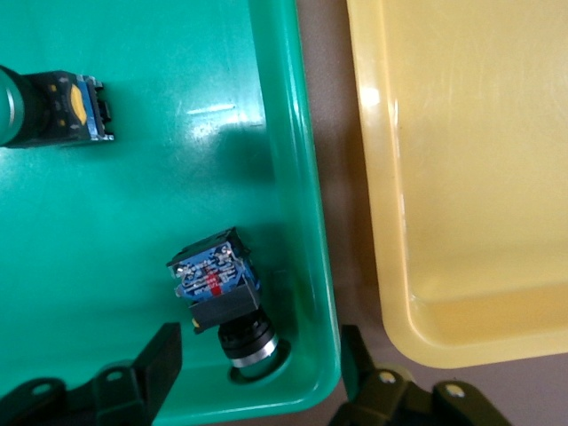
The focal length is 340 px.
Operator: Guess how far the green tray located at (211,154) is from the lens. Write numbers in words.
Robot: one hundred eighty-three millimetres
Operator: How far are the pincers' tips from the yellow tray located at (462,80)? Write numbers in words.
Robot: one hundred sixty-four millimetres
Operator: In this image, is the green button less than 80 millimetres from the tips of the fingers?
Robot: nope
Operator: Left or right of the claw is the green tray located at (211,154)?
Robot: left
